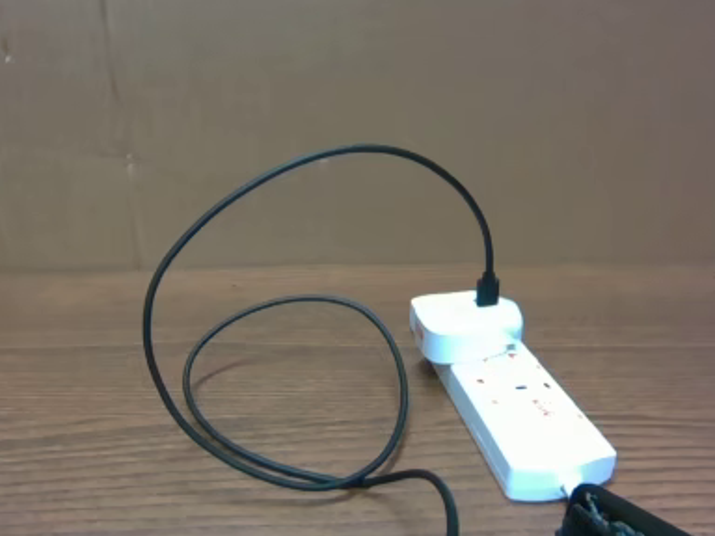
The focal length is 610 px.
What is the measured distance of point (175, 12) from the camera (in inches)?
20.86

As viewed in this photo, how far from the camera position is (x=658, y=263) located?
0.651m

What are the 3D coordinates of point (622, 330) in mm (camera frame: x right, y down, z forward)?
(213, 52, 524)

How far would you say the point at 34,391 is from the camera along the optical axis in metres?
0.417

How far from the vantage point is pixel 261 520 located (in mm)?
320

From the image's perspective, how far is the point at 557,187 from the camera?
0.622m

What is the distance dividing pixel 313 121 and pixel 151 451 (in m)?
0.344

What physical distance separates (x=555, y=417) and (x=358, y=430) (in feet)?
0.390

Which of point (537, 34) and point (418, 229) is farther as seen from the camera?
point (418, 229)

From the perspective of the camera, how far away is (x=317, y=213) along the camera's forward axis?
2.020ft

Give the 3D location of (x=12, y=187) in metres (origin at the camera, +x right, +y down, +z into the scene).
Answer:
(-0.354, -0.084, 0.580)

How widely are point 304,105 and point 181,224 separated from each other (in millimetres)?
174

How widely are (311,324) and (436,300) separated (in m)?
0.125

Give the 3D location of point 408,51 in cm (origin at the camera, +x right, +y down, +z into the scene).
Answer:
(4.4, -19.4, 56.1)

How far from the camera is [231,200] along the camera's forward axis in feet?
1.083

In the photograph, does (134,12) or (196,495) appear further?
(134,12)

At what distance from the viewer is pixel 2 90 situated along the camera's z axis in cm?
54.2

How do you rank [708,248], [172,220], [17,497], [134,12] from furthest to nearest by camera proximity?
[708,248] → [172,220] → [134,12] → [17,497]

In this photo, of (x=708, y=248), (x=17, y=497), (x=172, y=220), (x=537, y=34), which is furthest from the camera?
(x=708, y=248)

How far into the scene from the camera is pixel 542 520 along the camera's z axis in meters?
0.333

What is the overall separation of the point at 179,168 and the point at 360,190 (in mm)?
181

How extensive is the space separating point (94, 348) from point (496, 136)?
0.414 metres

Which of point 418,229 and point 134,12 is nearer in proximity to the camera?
point 134,12
